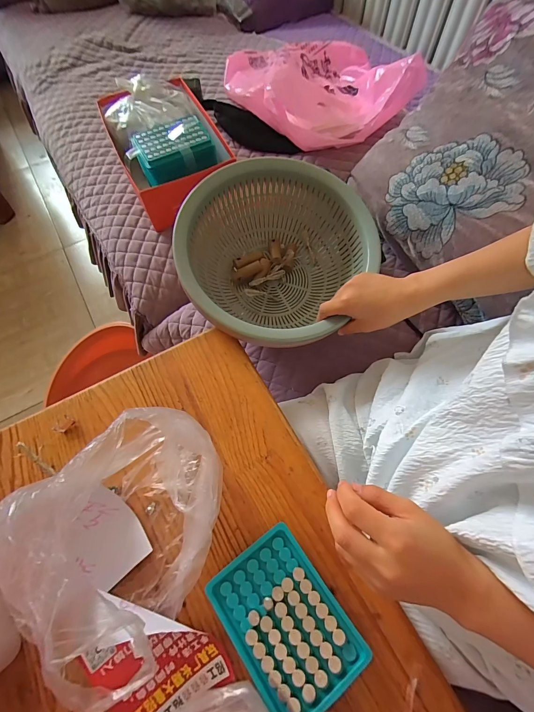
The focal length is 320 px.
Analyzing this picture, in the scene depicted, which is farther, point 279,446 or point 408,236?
point 408,236

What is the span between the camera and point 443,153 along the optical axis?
1.670ft

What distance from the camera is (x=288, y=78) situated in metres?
0.68

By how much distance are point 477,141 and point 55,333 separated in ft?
3.97

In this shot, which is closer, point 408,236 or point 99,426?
point 99,426

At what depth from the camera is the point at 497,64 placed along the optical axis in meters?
0.52

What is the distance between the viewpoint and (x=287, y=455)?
376 mm

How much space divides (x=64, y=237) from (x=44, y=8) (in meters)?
0.73

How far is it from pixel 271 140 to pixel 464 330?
2.085 ft

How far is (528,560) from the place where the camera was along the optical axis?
209 millimetres

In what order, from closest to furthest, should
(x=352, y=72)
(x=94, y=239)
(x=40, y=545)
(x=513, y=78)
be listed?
(x=40, y=545) → (x=513, y=78) → (x=94, y=239) → (x=352, y=72)

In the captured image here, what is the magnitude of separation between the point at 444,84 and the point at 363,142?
0.19 m

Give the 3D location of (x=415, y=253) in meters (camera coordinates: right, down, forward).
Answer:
(0.248, -0.172, 0.535)

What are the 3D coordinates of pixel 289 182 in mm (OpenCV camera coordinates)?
(36, -273, 506)

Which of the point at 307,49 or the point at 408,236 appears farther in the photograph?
the point at 307,49

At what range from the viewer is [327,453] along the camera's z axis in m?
0.41

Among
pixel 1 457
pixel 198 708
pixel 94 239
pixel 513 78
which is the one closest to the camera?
pixel 198 708

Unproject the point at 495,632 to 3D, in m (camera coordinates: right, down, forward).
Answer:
(0.174, 0.210, 0.243)

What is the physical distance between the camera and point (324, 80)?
853 mm

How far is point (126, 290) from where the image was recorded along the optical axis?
0.66m

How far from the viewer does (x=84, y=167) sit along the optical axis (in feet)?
2.48

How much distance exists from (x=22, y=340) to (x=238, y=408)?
99.7 centimetres

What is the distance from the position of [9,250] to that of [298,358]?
4.589 ft
